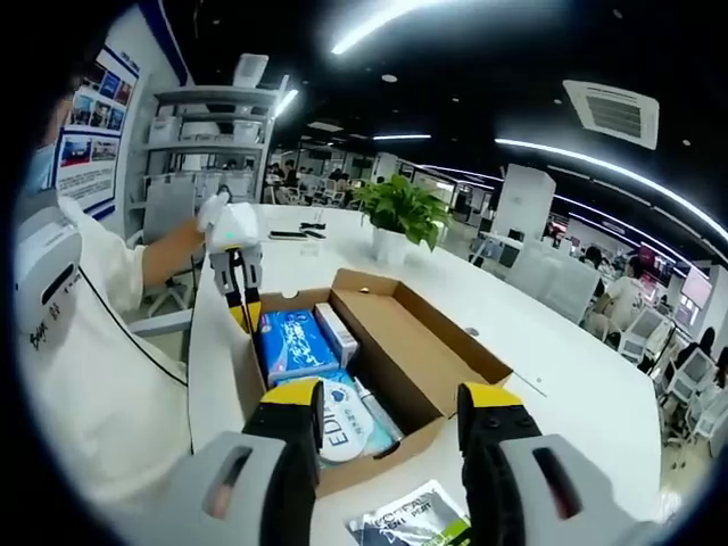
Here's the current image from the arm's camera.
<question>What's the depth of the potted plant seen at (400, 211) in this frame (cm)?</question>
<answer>Roughly 79.9 centimetres.</answer>
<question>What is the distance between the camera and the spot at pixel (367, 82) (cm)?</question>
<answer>Roughly 272.4 centimetres.</answer>
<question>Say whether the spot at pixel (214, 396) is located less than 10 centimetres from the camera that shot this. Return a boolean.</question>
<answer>False</answer>
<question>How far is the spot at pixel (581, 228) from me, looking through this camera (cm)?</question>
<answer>Roughly 380.7 centimetres.</answer>
